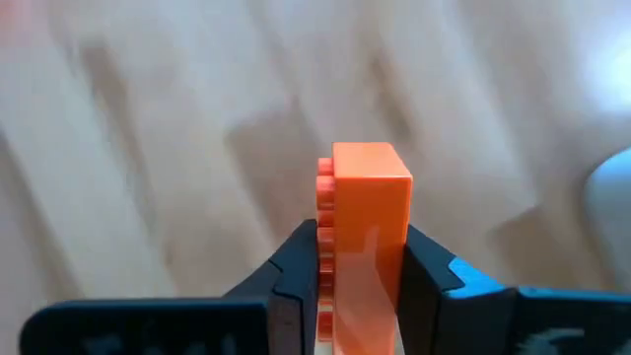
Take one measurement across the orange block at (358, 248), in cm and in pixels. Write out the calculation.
Physical size ≈ 2.1 cm
Edge pixels: (320, 248), (402, 248)
Size in pixels = 402 - 320 = 82 px
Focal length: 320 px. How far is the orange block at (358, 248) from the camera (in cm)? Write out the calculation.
Distance from the camera = focal length · physical size / size in pixels = 320 · 2.1 / 82 = 8.2 cm
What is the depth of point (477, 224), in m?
0.168
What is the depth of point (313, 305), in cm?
8.2
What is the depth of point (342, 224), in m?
0.081
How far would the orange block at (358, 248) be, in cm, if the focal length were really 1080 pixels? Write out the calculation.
Distance from the camera = focal length · physical size / size in pixels = 1080 · 2.1 / 82 = 27.7 cm
